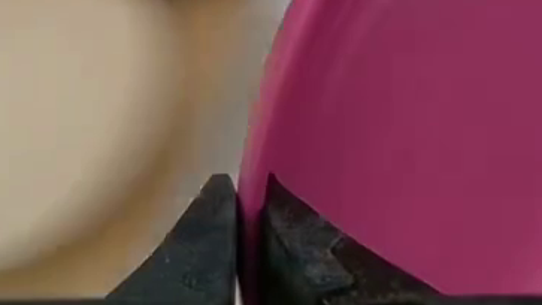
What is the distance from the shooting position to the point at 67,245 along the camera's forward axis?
0.252 metres

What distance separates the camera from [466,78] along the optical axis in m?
0.144

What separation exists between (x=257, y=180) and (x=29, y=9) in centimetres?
25.8

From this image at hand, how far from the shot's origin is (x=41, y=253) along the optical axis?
0.800 feet

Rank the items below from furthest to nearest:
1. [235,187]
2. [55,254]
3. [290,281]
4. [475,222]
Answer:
[55,254], [475,222], [235,187], [290,281]

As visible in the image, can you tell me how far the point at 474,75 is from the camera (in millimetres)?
145

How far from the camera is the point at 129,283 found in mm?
60

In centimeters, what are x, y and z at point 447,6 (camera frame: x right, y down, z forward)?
(4.6, -3.9, 13.2)

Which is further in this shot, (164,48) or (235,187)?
(164,48)

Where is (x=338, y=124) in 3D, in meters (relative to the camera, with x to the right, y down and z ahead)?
(0.016, -0.007, 0.123)

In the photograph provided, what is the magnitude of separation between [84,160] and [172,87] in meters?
0.067

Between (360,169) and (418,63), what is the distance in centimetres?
3.2

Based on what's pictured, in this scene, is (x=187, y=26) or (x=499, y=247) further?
(x=187, y=26)

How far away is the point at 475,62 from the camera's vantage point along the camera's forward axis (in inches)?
5.67

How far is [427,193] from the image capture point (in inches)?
5.79

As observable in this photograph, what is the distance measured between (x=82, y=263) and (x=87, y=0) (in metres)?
0.157

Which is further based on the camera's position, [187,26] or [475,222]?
[187,26]

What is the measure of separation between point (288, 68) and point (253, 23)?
0.721 feet

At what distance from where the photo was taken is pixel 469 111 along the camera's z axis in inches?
5.84

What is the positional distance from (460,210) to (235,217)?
9.7 cm

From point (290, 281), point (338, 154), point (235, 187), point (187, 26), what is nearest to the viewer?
point (290, 281)

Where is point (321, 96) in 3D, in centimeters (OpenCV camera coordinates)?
(1.2, -1.3, 11.7)

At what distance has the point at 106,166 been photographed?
0.258 metres
